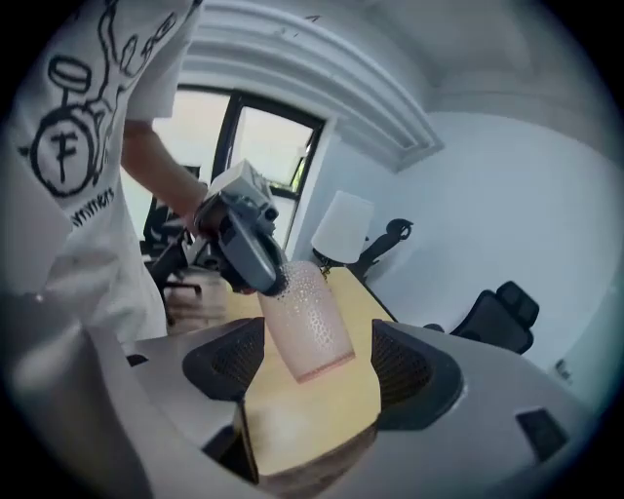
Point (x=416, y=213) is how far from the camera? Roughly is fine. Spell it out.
one hundred thirty-six centimetres

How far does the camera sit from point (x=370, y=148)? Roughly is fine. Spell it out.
one hundred thirty-seven centimetres

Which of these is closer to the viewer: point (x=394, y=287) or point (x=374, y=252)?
point (x=374, y=252)

